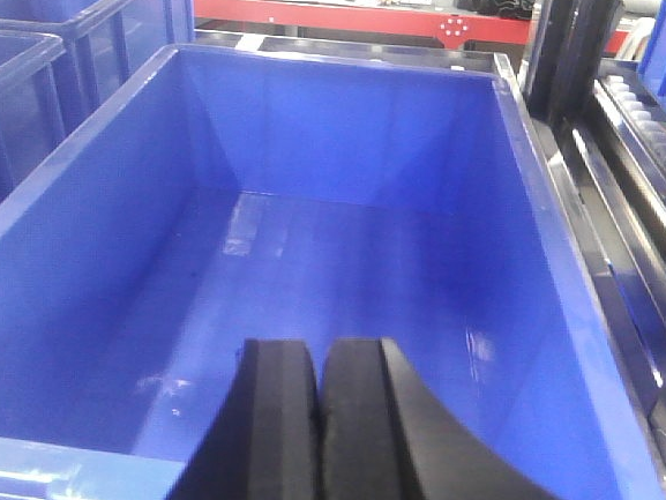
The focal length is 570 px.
Input: Depth comparison between the spot at [302, 113] and the spot at [523, 388]: which is farther? Answer in a sentence.
Output: Of the two, the spot at [302, 113] and the spot at [523, 388], the farther is the spot at [302, 113].
Input: State how much farther from the camera the spot at [578, 133] is than the spot at [600, 439]. Answer in a sentence.
Output: The extra depth of the spot at [578, 133] over the spot at [600, 439] is 22.9 inches.
Input: Estimate the distance between the camera and the spot at [481, 377]. Answer in a sentence.
Output: Looking through the camera, the spot at [481, 377] is about 18.0 inches away.
Input: Work out how far the spot at [432, 417] is from the camera's viewpoint. Answer in a sentence.
Output: The spot at [432, 417] sits 3.4 inches from the camera.
Input: Where along the depth axis is the spot at [154, 74], counting from the camera? Answer in a sentence.
Output: The camera is separated from the spot at [154, 74] by 20.4 inches.
